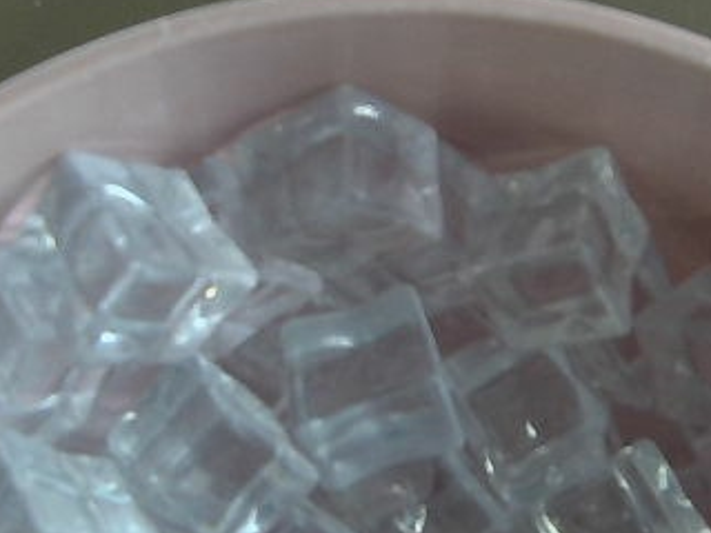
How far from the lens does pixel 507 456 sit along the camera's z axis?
0.170m

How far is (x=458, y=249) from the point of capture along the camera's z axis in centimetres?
16.0

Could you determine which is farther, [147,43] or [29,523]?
[29,523]

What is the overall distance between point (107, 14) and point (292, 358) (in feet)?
0.326

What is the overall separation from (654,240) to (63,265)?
0.091 meters

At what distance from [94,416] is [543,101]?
8.3 centimetres

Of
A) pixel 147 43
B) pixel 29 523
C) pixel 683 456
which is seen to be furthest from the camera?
pixel 683 456

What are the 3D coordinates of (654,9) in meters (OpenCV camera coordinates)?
(0.066, -0.056, 0.219)

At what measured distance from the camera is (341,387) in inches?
6.64

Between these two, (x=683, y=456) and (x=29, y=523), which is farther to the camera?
(x=683, y=456)

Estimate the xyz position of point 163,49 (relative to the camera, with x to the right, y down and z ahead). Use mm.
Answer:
(-23, -26, 123)

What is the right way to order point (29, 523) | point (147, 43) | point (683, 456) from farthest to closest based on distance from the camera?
1. point (683, 456)
2. point (29, 523)
3. point (147, 43)

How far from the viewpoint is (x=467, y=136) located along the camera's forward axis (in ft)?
0.520

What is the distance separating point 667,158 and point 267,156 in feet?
0.196

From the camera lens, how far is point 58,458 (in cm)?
15.6

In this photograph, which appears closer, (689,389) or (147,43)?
(147,43)

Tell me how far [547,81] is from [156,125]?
0.055 metres

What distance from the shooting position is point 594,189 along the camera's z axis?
6.05 inches

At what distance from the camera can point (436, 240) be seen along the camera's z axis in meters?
0.157

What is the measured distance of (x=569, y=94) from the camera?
0.465ft

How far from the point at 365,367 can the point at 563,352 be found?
0.106 ft

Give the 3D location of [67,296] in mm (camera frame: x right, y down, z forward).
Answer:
(-40, 4, 147)

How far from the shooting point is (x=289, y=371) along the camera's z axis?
169 mm
